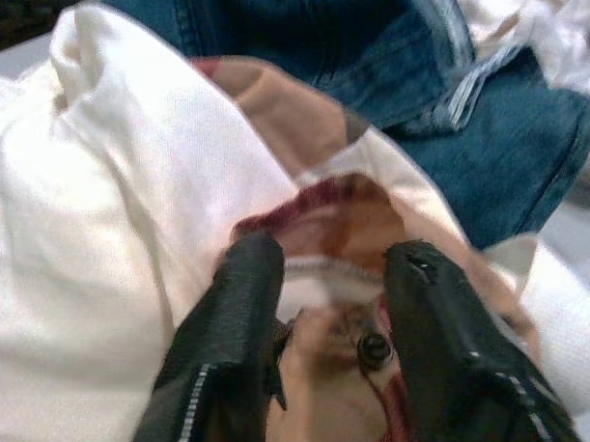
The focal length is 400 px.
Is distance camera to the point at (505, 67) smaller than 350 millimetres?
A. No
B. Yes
B
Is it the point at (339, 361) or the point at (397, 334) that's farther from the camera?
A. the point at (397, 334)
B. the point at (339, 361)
B
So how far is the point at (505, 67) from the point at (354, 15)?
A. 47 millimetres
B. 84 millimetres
B
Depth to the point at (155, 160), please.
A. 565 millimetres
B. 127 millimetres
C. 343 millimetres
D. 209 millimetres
B
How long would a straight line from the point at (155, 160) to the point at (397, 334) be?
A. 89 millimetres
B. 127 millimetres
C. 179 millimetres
A
